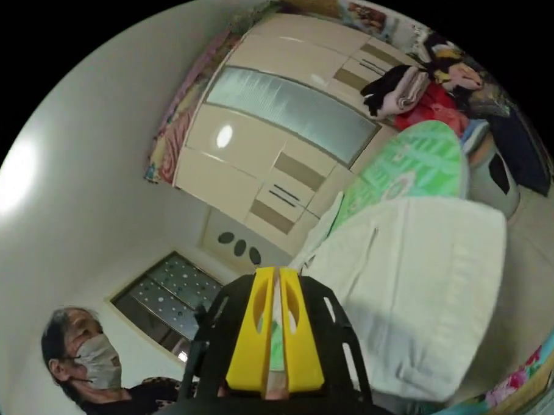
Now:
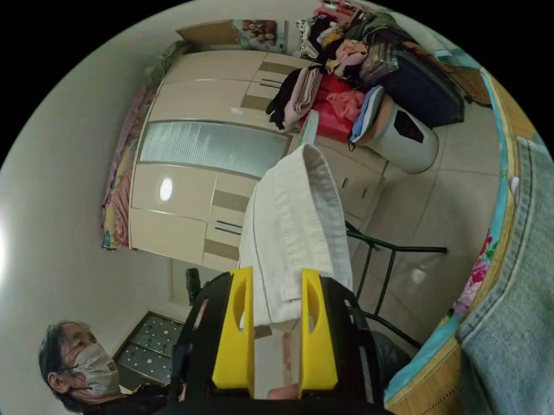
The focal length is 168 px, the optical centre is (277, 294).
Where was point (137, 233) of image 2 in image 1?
[184, 172]
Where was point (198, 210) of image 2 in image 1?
[257, 167]
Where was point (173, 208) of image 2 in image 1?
[229, 157]
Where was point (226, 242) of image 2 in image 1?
[277, 209]
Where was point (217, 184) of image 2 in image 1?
[285, 147]
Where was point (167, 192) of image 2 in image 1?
[226, 140]
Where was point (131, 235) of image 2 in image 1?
[178, 173]
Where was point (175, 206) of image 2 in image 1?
[231, 155]
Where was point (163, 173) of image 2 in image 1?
[227, 119]
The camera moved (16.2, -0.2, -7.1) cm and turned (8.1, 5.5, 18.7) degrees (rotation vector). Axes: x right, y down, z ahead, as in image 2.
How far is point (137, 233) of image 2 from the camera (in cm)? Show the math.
In image 1: (184, 172)
Lens distortion: too large to triangulate
Depth by eye ≈ 175.7 cm
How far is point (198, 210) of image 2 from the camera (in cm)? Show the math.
In image 1: (257, 167)
Lens distortion: too large to triangulate
Depth by eye ≈ 167.5 cm
